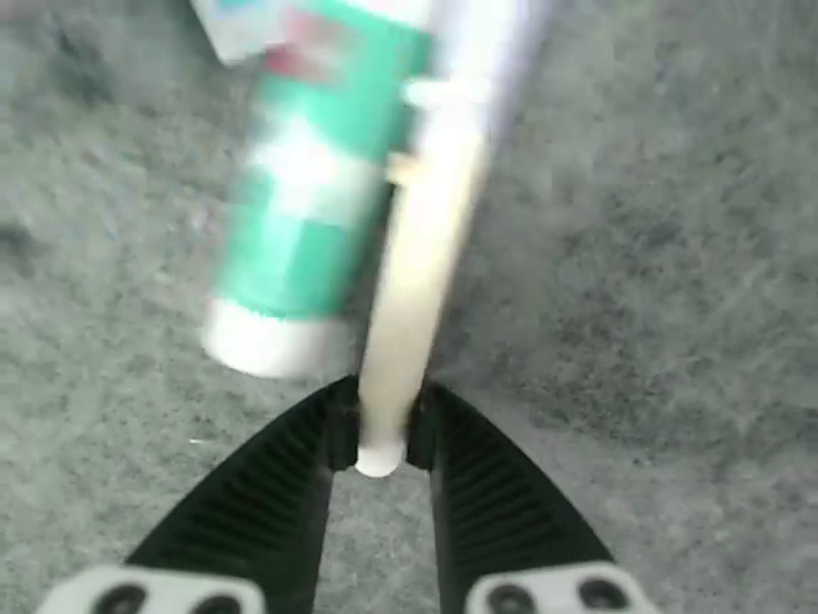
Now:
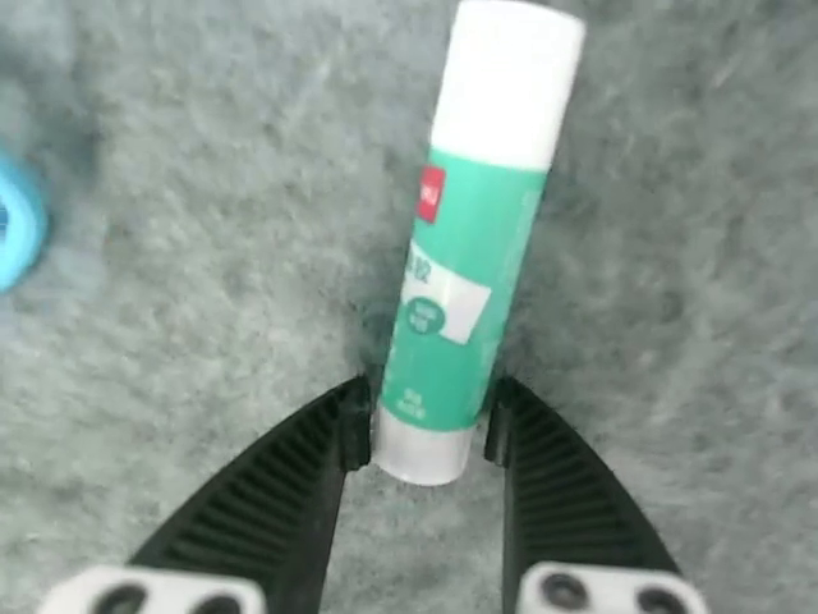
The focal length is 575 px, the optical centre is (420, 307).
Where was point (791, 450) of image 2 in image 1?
out of view
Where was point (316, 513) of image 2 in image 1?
on the gripper
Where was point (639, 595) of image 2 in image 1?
on the gripper
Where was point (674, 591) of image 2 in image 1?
on the gripper
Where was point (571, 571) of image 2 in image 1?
on the gripper
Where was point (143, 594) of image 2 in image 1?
on the gripper
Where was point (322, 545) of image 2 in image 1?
on the gripper
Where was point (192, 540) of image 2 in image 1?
on the gripper
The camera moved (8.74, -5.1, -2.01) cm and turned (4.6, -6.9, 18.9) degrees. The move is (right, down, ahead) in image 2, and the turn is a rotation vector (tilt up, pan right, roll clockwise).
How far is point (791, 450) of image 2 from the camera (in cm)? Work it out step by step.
Match in image 1: out of view, so can't triangulate
Depth by eye ≈ 13.0 cm
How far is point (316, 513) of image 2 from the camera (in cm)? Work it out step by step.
Match in image 1: it moves with the camera, so can't triangulate
Depth by eye ≈ 9.4 cm
